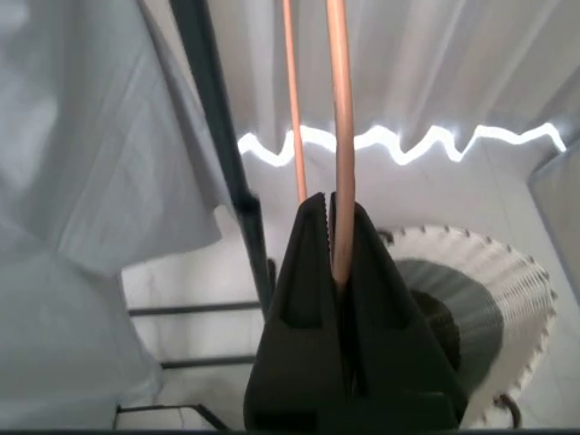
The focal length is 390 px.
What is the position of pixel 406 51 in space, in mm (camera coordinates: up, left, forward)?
(420, -296, 976)

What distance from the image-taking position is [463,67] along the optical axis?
101.8cm

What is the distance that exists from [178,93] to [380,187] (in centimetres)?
84.0

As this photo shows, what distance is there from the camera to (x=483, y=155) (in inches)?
50.94

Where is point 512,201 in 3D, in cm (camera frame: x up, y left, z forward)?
(5.3, -71.8, 123.5)

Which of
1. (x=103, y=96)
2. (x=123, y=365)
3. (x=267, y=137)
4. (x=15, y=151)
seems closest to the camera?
(x=15, y=151)

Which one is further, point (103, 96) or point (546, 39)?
point (546, 39)

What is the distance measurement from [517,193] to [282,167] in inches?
30.28

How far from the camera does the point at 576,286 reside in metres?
1.095

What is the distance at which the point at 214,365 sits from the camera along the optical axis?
3.309 ft

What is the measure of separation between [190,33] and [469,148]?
124.6cm

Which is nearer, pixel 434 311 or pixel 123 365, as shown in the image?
pixel 123 365

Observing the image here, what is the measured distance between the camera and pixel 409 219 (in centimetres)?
120.2

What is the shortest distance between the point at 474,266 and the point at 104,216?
2.175 feet

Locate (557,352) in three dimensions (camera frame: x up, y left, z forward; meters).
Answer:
(-0.366, -0.727, 1.032)

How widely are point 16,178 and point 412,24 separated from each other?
2.876 ft

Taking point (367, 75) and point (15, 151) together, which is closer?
point (15, 151)

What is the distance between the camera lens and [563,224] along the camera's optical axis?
3.731ft

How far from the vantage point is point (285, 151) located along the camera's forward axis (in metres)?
1.276

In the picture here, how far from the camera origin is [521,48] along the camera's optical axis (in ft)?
3.176

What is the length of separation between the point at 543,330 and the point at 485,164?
77.6cm

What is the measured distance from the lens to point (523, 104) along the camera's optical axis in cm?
118.9

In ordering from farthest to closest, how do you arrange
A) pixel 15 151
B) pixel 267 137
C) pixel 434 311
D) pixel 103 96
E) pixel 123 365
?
pixel 267 137 → pixel 434 311 → pixel 123 365 → pixel 103 96 → pixel 15 151
